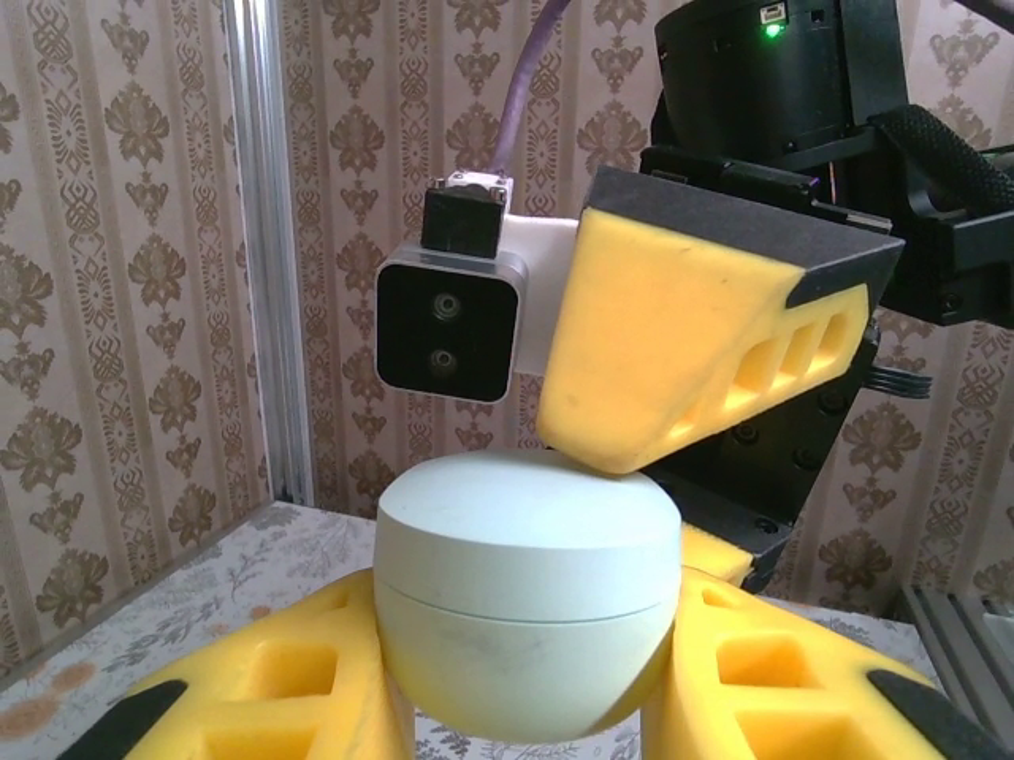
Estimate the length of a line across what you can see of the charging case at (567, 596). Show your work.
Actual span ≈ 3.4 cm
Endpoints: (374, 596), (677, 596)
Span in the image = 677 - 374 = 303 px
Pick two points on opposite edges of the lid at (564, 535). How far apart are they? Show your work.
Actual span ≈ 3.4 cm
Endpoints: (377, 535), (678, 535)
Span in the image = 678 - 377 = 301 px
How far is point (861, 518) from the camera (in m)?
0.62
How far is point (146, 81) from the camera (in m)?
0.57
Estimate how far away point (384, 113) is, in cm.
66.3
